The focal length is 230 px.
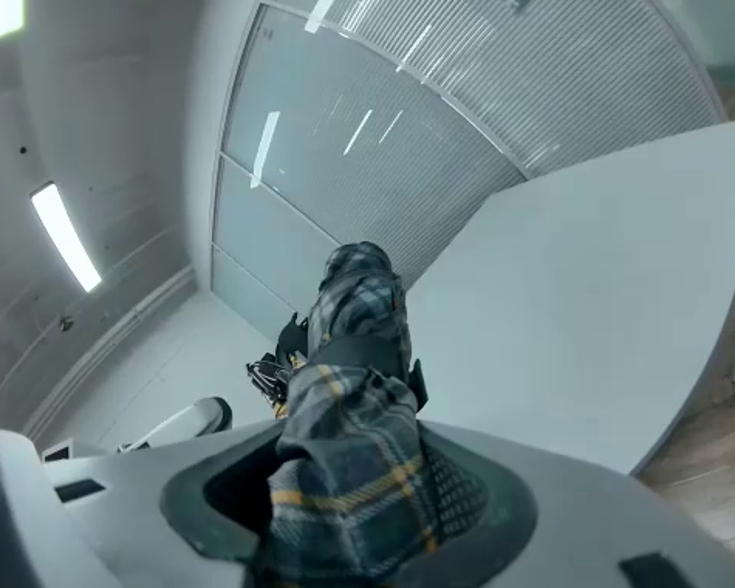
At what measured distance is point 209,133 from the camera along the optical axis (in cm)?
130.2

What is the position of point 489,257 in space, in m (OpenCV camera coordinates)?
(0.351, -0.104, 0.631)

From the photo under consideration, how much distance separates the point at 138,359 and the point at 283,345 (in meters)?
2.38

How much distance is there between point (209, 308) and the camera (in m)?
2.69

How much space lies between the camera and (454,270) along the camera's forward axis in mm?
782

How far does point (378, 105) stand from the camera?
0.94 m

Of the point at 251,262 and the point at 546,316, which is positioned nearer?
the point at 546,316

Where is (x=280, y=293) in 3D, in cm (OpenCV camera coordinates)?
(-82.5, -0.8, 213.6)

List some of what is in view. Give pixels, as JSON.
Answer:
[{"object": "plaid cloth", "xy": [347, 432]}]

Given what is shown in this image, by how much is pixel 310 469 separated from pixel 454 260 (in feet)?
2.83

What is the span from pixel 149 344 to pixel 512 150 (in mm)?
3728

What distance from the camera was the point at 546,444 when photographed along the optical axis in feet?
0.66

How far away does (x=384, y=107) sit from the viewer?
0.94 meters

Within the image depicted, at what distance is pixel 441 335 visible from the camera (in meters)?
0.58

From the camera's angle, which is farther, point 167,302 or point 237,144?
point 167,302

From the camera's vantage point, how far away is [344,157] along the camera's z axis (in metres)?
1.16

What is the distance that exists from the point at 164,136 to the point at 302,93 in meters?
1.49

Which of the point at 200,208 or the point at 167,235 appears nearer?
the point at 200,208
